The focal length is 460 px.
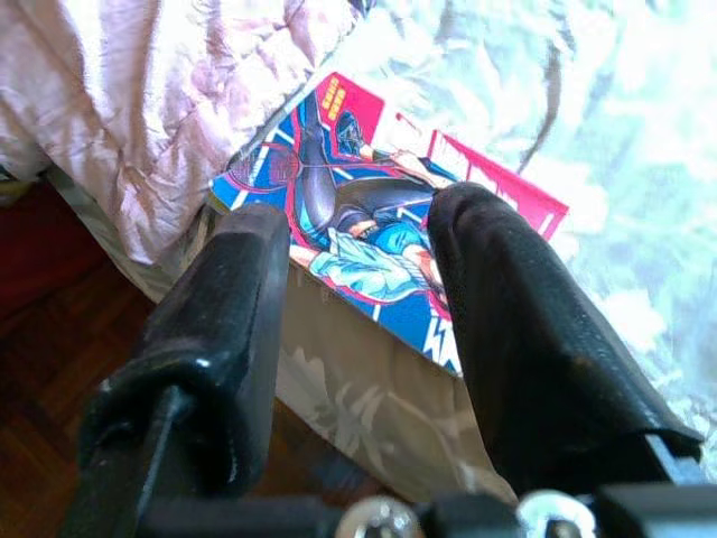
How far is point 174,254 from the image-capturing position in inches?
13.82

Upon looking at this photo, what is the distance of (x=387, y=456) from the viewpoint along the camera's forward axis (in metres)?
0.394

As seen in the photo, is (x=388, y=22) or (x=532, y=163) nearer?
(x=532, y=163)

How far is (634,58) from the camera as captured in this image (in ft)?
1.265

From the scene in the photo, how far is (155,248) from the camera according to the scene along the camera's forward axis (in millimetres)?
336

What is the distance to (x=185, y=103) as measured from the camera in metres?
0.333

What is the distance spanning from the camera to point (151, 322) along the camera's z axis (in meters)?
0.070

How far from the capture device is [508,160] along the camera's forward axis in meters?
0.348

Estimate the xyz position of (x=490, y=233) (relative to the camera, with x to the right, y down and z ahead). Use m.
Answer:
(0.022, -0.005, 0.074)

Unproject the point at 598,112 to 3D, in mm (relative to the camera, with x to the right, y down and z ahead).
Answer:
(201, -125, 365)

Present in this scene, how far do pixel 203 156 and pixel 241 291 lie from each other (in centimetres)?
28.4

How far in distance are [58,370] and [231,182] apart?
0.685 m

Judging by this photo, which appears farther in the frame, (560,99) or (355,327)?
(560,99)

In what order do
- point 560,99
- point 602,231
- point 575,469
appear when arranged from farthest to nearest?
1. point 560,99
2. point 602,231
3. point 575,469

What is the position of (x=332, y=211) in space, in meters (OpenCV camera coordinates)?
(-0.017, -0.037, 0.319)

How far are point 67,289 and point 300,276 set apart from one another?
717 mm

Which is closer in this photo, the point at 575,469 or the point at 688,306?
the point at 575,469

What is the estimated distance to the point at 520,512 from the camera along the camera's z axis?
5.1cm

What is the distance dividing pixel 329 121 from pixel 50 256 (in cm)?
68.0

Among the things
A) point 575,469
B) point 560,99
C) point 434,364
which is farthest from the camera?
point 560,99

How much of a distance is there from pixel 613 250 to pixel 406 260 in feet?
0.502

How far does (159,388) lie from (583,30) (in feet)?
1.525

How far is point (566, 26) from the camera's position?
15.67 inches
